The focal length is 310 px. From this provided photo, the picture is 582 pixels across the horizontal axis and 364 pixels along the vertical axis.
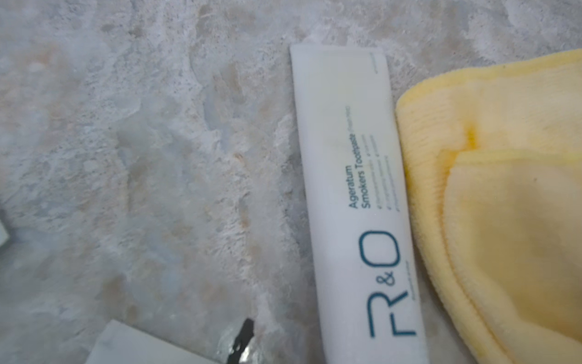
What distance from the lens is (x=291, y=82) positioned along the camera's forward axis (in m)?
0.16

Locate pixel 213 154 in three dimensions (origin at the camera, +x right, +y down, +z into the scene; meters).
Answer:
(-0.032, -0.011, 0.140)

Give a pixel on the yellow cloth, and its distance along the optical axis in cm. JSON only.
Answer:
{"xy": [565, 234], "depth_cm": 11.0}

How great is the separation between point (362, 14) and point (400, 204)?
0.394 feet

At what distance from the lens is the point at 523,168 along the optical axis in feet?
0.38

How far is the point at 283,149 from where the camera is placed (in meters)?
0.14

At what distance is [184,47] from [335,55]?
2.97 inches

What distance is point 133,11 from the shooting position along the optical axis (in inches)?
6.81

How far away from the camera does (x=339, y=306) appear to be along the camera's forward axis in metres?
0.09

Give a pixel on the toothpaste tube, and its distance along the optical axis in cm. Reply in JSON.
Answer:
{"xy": [357, 221], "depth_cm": 10.0}

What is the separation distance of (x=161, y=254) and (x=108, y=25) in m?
0.11

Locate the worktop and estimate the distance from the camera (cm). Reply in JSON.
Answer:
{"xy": [88, 92], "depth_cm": 15.3}

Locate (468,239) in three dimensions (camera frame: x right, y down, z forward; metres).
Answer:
(0.070, 0.021, 0.112)

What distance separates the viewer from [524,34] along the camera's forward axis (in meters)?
0.17

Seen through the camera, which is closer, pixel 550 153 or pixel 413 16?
pixel 550 153

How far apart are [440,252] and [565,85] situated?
0.12m

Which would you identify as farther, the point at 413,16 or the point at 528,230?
the point at 413,16

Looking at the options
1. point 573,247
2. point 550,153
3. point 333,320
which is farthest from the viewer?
point 550,153

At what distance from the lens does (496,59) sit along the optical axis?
166mm

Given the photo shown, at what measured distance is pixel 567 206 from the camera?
4.39 inches
